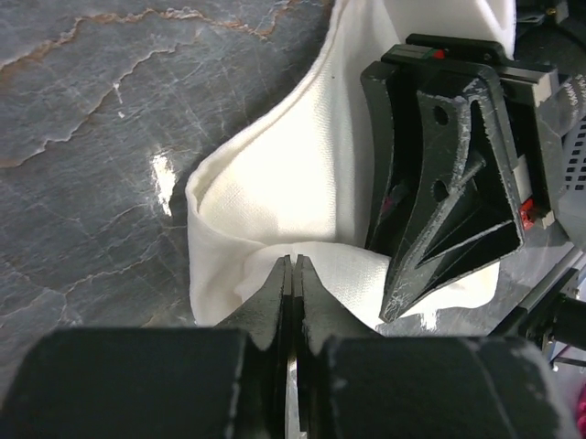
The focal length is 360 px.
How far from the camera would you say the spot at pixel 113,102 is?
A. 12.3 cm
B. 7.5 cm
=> A. 12.3 cm
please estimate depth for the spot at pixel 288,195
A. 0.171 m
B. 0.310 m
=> A. 0.171 m
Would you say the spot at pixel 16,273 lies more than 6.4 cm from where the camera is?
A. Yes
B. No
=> A. Yes
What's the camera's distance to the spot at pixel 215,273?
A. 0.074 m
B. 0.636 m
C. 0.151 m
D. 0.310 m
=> C. 0.151 m
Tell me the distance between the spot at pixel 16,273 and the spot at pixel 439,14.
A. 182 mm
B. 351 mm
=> A. 182 mm
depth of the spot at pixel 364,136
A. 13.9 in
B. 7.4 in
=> B. 7.4 in
